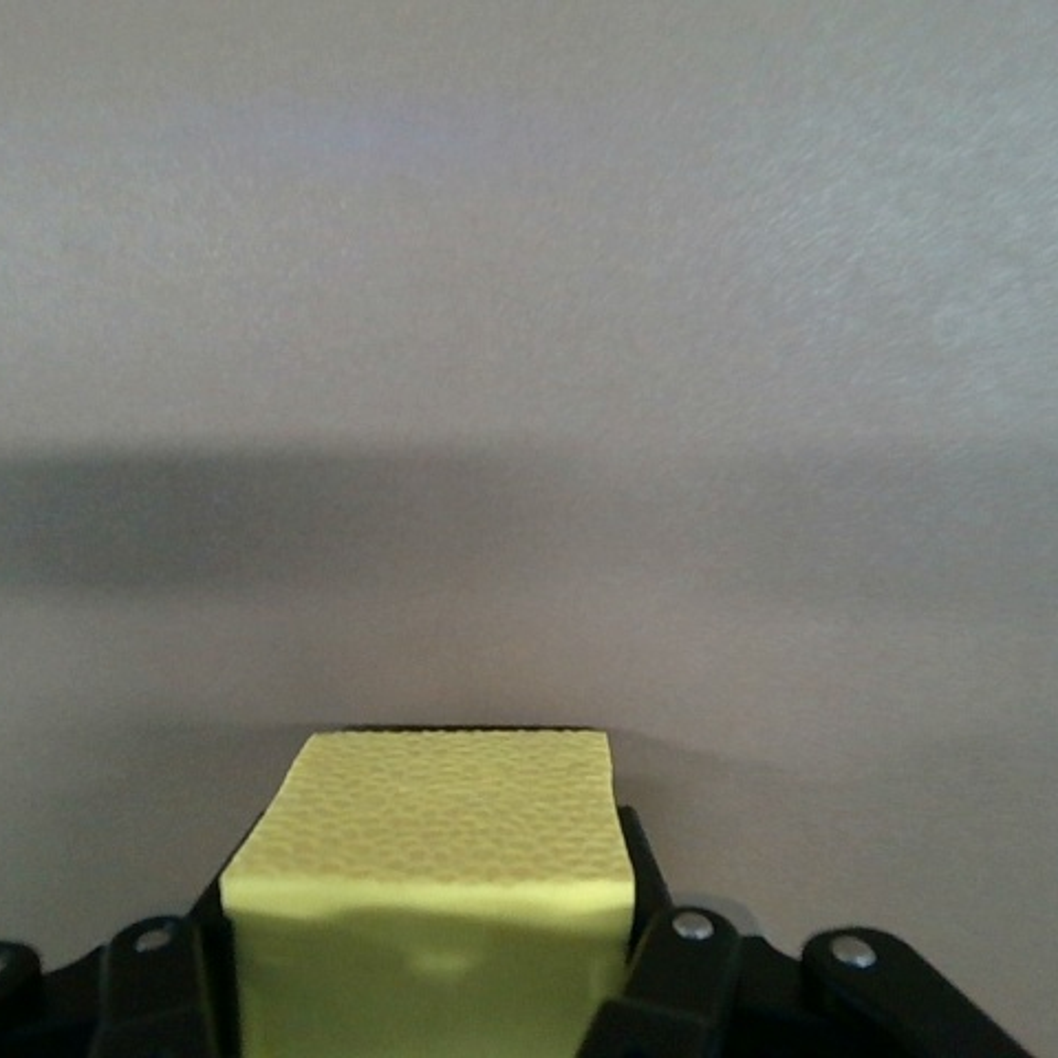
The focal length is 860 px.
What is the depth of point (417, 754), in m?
0.153
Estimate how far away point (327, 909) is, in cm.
11.1
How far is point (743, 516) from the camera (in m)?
0.165
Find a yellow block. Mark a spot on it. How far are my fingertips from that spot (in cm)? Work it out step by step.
Where the fingertips would meet: pixel (449, 843), depth ≈ 16.4 cm
Yellow block: pixel (428, 891), depth ≈ 11.2 cm
Forward = object depth - fingertip depth = 11.2 - 16.4 = -5.2 cm
Right of the fingertips ≈ 0.1 cm
Down from the fingertips ≈ -1.3 cm
Total distance = sqrt(forward^2 + right^2 + down^2) = sqrt((-5.2)^2 + 0.1^2 + (-1.3)^2) = 5.4 cm
